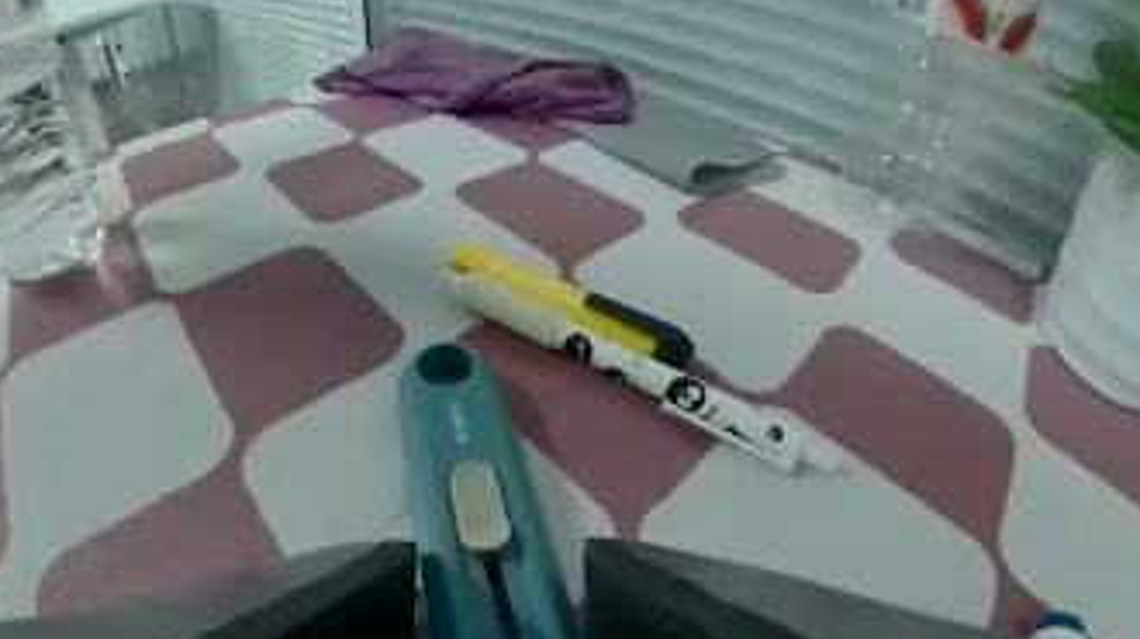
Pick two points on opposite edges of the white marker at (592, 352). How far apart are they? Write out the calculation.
Physical size ≈ 14.4 cm
Opposite edges: (447, 282), (833, 468)
Size in the image = √((833 - 447)² + (468 - 282)²) = 428 px
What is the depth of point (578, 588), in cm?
11.6
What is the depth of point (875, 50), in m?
0.288
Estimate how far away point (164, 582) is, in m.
0.104
